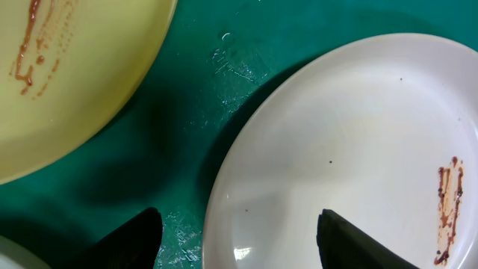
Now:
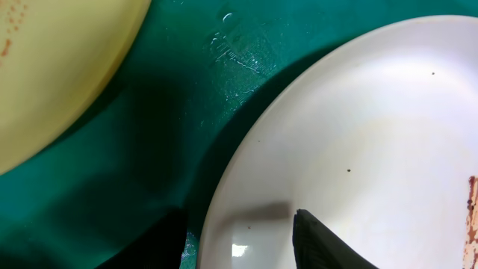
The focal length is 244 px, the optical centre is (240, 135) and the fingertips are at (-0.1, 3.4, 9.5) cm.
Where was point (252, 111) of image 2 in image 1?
[247, 111]
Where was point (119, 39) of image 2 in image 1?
[144, 57]
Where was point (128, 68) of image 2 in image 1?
[147, 79]
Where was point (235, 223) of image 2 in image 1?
[233, 208]
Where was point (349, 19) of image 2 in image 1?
[327, 36]
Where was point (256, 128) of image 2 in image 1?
[250, 126]
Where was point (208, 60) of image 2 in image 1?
[211, 71]
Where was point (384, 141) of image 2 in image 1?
[360, 137]
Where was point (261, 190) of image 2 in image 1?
[255, 178]
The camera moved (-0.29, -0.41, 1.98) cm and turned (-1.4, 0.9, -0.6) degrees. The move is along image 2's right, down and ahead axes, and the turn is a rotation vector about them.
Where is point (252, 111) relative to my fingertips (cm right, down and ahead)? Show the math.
In image 1: (247, 111)
Lens distortion: small
With the camera's turn undone = (247, 111) rotated by (1.4, -0.9, 0.6) degrees = (243, 105)
Shift in x = 243 - 252 = -9 px, too small to triangulate
Depth by eye ≈ 9.7 cm
Right of the camera = (x - centre x) * depth / focal length = (252 - 240) * 9.7 / 244 = 0.5 cm
Down from the camera = (y - centre y) * depth / focal length = (111 - 135) * 9.7 / 244 = -1.0 cm
Offset = (right, down, depth) - fingertips = (0.5, -1.0, 9.7) - (-0.1, 3.4, 9.5) = (0.6, -4.4, 0.2) cm
Between the fingers? no
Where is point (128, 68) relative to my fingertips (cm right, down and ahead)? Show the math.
In image 1: (147, 79)
Lens distortion: small
With the camera's turn undone = (147, 79) rotated by (1.4, -0.9, 0.6) degrees = (143, 71)
Shift in x = 143 - 128 = 15 px
Pixels from centre = 143 - 240 = -97 px
Depth = (focal length * move right - pixels from centre * move ahead) / shift = (244 * (-0.29) - (-97) * 1.98) / 15 = (-70.76 - (-192.06)) / 15 = 121.3 / 15 = 8.1 cm
Right of the camera = (x - centre x) * depth / focal length = (128 - 240) * 8.1 / 244 = -3.7 cm
Down from the camera = (y - centre y) * depth / focal length = (68 - 135) * 8.1 / 244 = -2.2 cm
Offset = (right, down, depth) - fingertips = (-3.7, -2.2, 8.1) - (-0.1, 3.4, 9.5) = (-3.6, -5.6, -1.4) cm
Between the fingers? no
